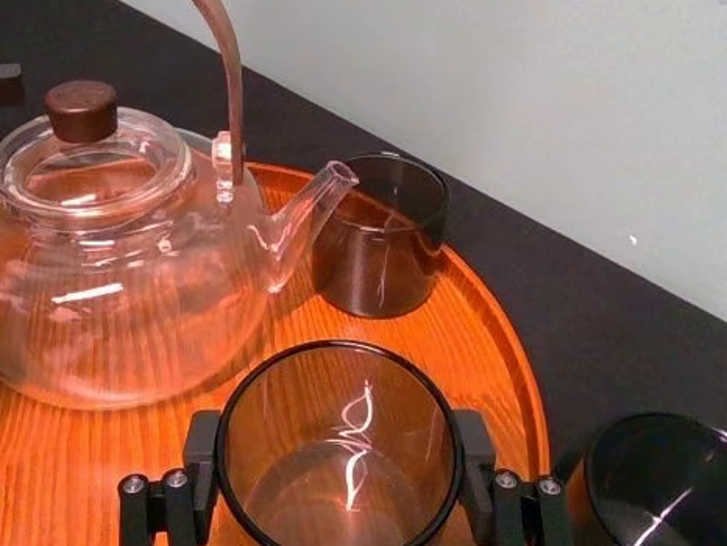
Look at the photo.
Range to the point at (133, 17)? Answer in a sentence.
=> Its depth is about 25.0 inches.
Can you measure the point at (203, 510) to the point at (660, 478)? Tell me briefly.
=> approx 6.7 inches
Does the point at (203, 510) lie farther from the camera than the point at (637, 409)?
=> No
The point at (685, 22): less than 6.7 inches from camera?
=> No
